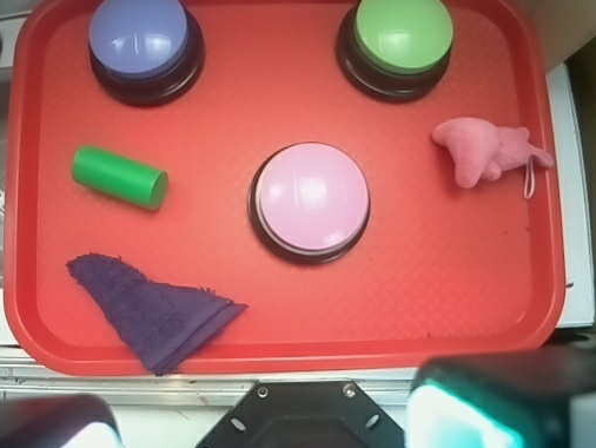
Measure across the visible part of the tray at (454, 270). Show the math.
Physical span ≈ 42.0 cm
Edges: (7, 183), (556, 183)
Span in the image = 556 - 7 = 549 px
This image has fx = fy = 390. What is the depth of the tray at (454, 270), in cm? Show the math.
Depth = focal length · physical span / span in the image = 390 · 42.0 / 549 = 29.8 cm
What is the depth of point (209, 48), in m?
0.30
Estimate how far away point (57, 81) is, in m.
0.29
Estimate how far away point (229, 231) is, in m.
0.29
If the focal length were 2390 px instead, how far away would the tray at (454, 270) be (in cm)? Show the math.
Depth = focal length · physical span / span in the image = 2390 · 42.0 / 549 = 182.8 cm
